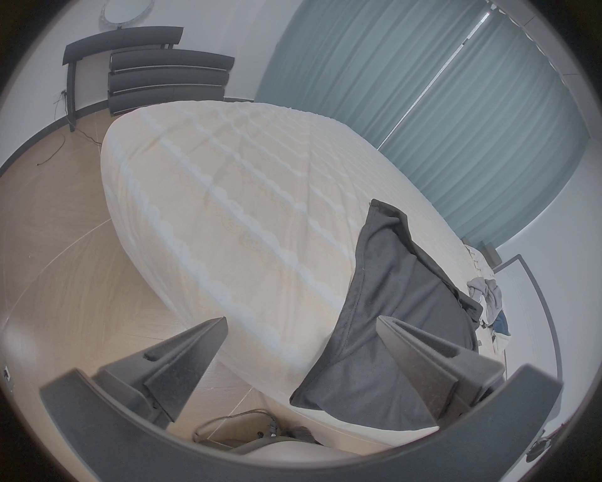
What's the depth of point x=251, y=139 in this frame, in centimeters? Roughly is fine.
28 centimeters
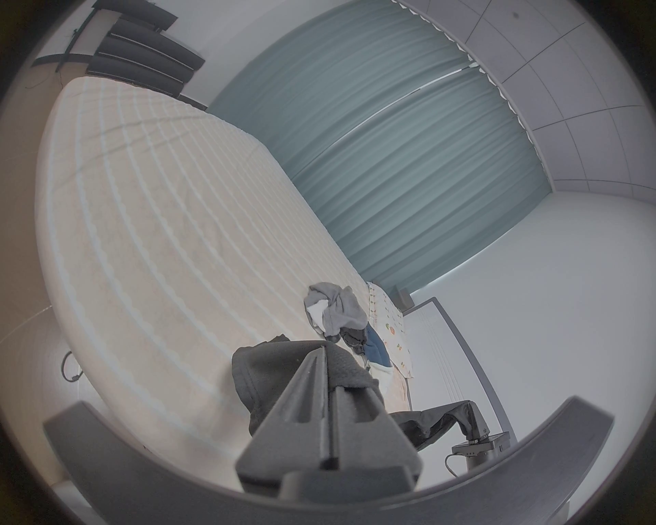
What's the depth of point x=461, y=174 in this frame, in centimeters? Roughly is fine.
132 centimeters
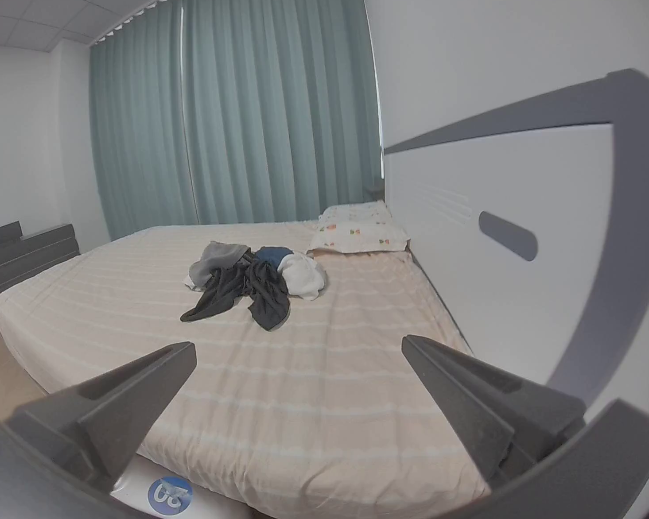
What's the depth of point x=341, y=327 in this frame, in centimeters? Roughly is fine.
56 centimeters
